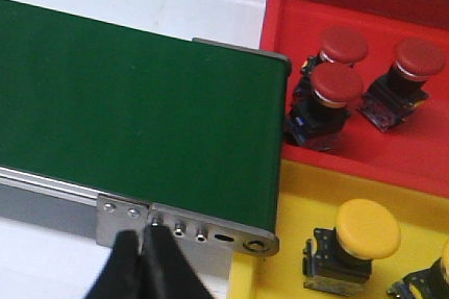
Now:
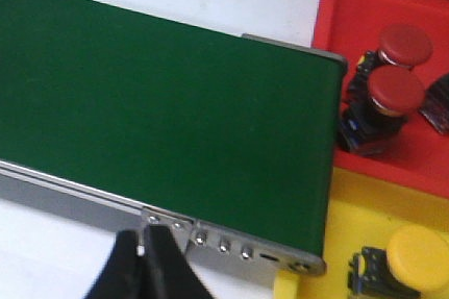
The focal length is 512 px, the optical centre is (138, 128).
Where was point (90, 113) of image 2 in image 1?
[45, 107]
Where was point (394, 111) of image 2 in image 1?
[337, 103]
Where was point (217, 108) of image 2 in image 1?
[169, 102]
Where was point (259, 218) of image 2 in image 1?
[213, 199]
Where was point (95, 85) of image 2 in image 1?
[50, 83]
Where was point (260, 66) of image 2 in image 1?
[210, 64]
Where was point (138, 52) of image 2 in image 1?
[92, 53]
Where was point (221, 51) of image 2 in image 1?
[172, 51]
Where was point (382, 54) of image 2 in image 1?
[323, 55]
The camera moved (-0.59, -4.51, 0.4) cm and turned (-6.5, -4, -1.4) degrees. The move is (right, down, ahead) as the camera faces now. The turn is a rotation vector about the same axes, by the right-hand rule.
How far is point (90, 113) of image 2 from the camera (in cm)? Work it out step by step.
Match in image 1: (45, 107)
Lens distortion: small
Without the rotation = (45, 107) rotated by (6.5, 4, 1.4) degrees = (82, 47)
Disparity in y = 47 - 113 = -66 px
Pixels from centre = 47 - 128 = -81 px
Depth = (focal length · move down - pixels from centre · move ahead) / disparity = (512 · (-4.51) - (-81) · 0.4) / (-66) = (-2309.12 - (-32.4)) / (-66) = -2276.72 / (-66) = 34.5 cm
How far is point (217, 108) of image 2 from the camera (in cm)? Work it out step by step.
Match in image 1: (169, 102)
Lens distortion: small
Without the rotation = (169, 102) rotated by (6.5, 4, 1.4) degrees = (207, 44)
Disparity in y = 44 - 108 = -64 px
Pixels from centre = 44 - 128 = -84 px
Depth = (focal length · move down - pixels from centre · move ahead) / disparity = (512 · (-4.51) - (-84) · 0.4) / (-64) = (-2309.12 - (-33.6)) / (-64) = -2275.52 / (-64) = 35.6 cm
